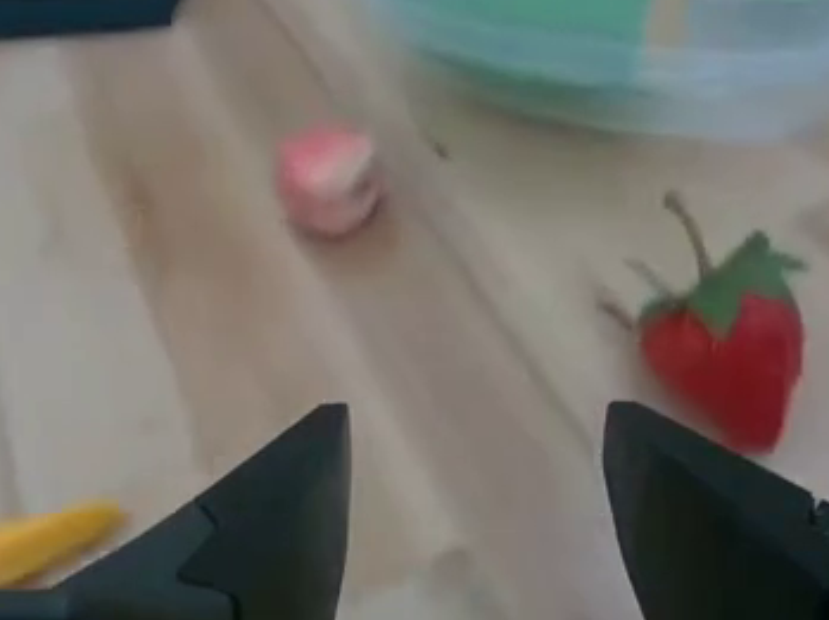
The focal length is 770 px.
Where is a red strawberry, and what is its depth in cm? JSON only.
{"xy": [723, 333], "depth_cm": 14.9}
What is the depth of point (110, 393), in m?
0.197
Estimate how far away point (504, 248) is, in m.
0.203
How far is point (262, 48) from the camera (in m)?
0.271
